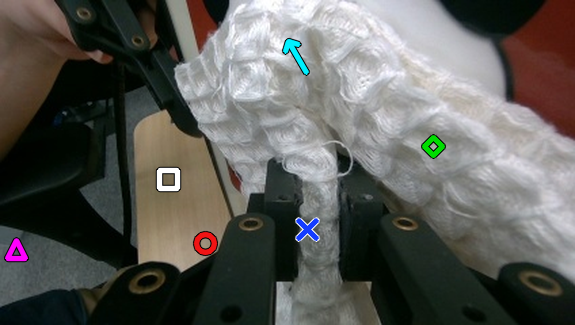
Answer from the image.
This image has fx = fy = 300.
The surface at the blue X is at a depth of 3.4 inches.
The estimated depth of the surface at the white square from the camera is 15.1 inches.
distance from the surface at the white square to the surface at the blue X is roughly 13.3 inches
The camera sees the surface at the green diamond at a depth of 3.0 inches.
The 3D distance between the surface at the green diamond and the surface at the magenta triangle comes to 61.0 inches.
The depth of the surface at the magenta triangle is 44.6 inches.
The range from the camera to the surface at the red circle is 13.0 inches.
